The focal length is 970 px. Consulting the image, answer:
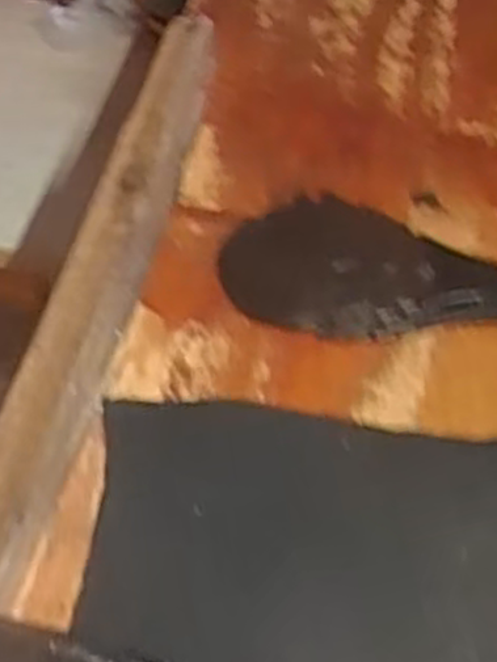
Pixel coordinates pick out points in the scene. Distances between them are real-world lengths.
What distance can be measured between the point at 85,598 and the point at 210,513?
0.067 meters

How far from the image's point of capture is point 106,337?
0.517m

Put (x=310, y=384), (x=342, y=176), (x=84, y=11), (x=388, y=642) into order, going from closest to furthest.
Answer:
(x=388, y=642), (x=310, y=384), (x=342, y=176), (x=84, y=11)

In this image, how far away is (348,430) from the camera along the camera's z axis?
49.8 cm

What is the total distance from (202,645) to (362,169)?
0.330 meters

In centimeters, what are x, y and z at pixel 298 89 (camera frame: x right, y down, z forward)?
(3.7, -17.7, 69.6)

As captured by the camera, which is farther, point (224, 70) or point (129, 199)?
point (224, 70)

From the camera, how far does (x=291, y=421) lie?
50.0 cm

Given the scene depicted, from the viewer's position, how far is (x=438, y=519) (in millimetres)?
471

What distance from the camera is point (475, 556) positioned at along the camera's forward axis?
0.460m

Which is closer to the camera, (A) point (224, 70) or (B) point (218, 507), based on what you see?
(B) point (218, 507)

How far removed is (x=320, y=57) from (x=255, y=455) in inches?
14.09

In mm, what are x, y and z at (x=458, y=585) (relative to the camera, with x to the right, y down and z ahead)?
(91, 109, 450)

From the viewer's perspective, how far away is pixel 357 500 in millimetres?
475

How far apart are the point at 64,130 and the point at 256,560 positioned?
1.966 ft

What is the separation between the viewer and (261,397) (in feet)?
1.682

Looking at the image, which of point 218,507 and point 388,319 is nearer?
point 218,507

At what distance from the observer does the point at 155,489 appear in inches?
18.66

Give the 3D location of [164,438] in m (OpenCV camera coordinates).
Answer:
(-0.042, 0.052, 0.490)

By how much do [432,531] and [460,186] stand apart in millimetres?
252

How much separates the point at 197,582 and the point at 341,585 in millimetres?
63

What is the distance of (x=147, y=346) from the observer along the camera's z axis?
525 millimetres

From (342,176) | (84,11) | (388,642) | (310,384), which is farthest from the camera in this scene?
(84,11)
